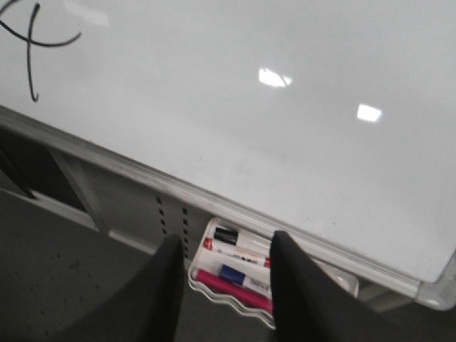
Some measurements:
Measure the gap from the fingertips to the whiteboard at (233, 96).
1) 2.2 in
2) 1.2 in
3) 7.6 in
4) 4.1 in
3
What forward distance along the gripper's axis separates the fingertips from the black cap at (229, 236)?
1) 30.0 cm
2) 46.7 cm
1
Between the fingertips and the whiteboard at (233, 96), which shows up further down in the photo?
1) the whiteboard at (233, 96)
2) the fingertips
2
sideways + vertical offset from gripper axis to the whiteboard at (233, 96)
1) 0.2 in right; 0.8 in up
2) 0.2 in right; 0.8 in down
1
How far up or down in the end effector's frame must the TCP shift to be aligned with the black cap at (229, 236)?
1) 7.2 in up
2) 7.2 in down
2
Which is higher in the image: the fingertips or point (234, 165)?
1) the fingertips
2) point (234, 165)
2
